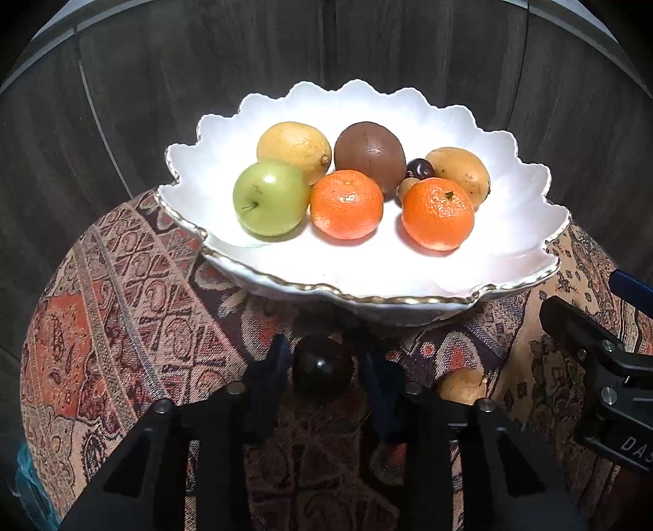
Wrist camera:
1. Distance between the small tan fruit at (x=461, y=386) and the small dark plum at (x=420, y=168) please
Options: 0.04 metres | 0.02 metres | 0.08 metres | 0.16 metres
0.16 metres
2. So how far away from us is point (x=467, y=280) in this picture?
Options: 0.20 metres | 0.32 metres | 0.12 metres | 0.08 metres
0.12 metres
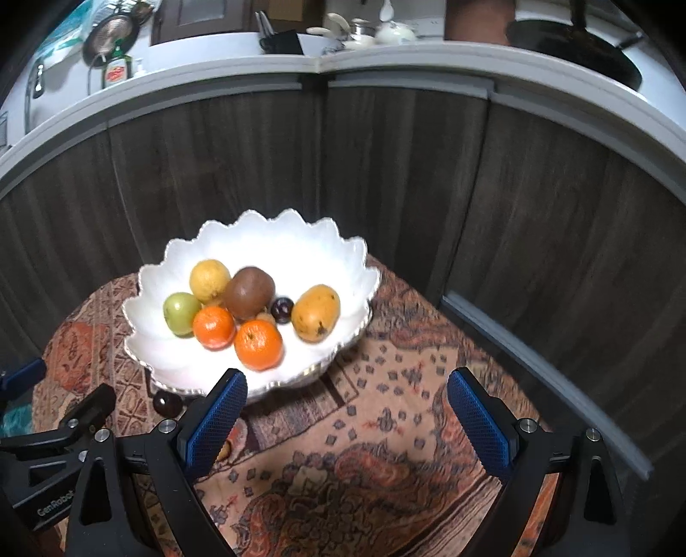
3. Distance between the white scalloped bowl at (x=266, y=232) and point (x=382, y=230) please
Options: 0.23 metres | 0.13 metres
0.23 metres
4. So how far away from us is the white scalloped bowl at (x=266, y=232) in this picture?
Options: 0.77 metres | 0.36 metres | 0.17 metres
0.36 metres
